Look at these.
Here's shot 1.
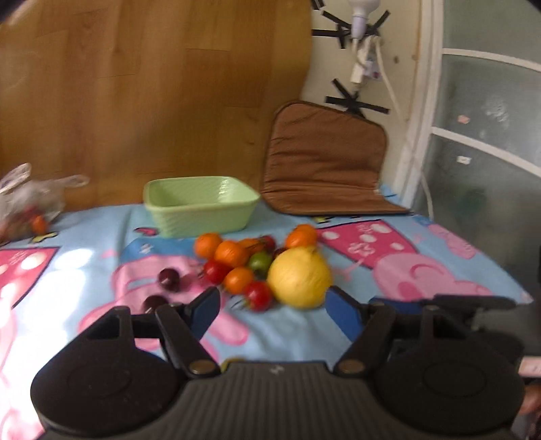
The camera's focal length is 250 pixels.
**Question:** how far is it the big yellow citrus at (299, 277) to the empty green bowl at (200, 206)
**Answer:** 16.8 centimetres.

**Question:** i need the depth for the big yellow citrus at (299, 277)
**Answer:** 22.5 centimetres.

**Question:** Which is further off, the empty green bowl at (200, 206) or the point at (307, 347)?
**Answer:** The empty green bowl at (200, 206).

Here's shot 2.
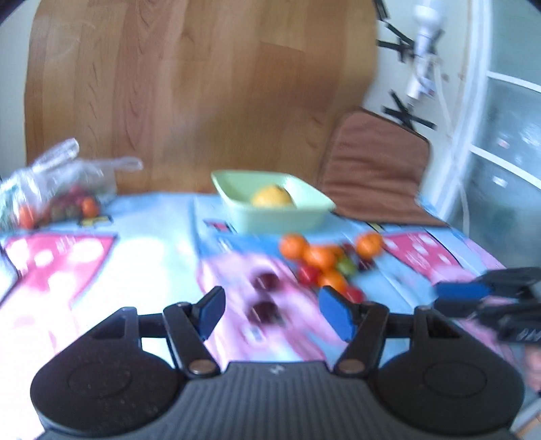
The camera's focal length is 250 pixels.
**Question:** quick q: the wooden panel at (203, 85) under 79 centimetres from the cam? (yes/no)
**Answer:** Yes.

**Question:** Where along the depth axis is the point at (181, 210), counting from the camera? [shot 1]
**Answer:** 30.6 centimetres.

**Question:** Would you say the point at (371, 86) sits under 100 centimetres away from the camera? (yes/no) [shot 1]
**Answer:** Yes.

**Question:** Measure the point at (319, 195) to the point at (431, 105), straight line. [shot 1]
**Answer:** 47.2 centimetres.

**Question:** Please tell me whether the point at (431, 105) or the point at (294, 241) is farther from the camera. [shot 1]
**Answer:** The point at (431, 105).

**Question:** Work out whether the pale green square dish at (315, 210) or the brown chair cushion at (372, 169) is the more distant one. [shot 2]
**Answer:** The brown chair cushion.

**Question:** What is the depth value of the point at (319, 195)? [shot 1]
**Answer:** 57.5 centimetres.

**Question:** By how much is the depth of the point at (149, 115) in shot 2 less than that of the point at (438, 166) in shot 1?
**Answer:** 23.6 centimetres.

